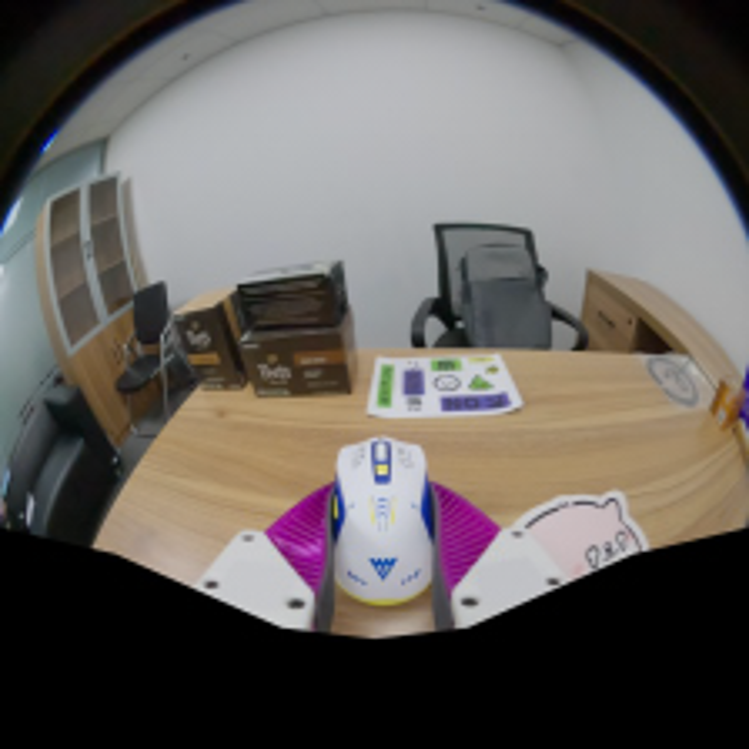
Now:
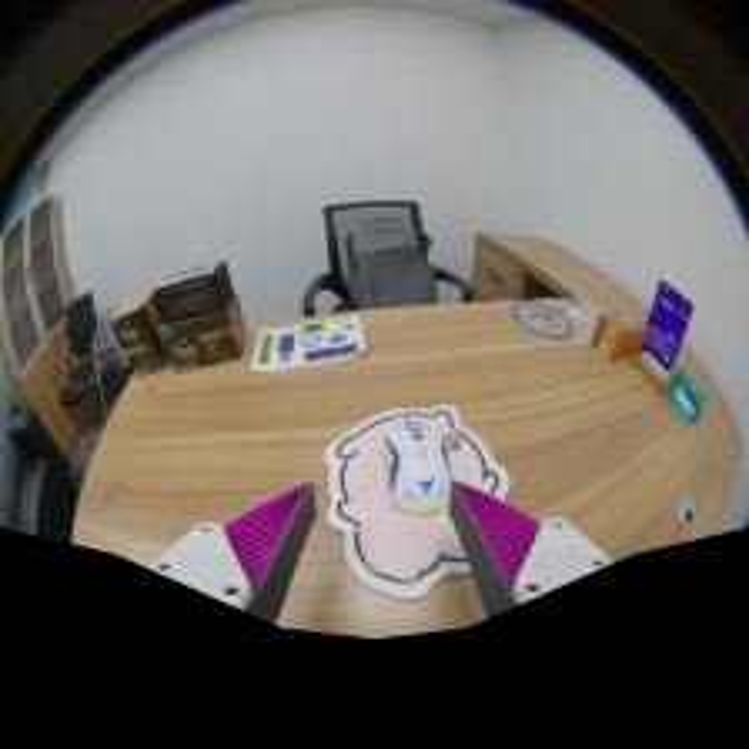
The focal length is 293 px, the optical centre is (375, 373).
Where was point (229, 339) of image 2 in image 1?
[338, 366]
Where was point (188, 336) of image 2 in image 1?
[281, 353]
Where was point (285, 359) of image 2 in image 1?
[414, 404]
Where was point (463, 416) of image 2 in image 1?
[629, 505]
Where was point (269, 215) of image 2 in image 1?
[370, 228]
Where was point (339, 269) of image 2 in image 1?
[448, 294]
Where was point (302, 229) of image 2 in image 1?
[406, 246]
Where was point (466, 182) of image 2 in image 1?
[573, 213]
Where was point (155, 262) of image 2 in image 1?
[241, 262]
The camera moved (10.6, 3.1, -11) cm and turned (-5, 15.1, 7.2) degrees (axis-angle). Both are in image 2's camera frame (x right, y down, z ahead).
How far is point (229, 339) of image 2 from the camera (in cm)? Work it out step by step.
Same point in image 1: (338, 366)
Lens distortion: too large to triangulate
Depth by eye ≈ 46.4 cm
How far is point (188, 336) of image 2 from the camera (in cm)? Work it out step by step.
Same point in image 1: (281, 353)
Lens distortion: too large to triangulate
Depth by eye ≈ 43.5 cm
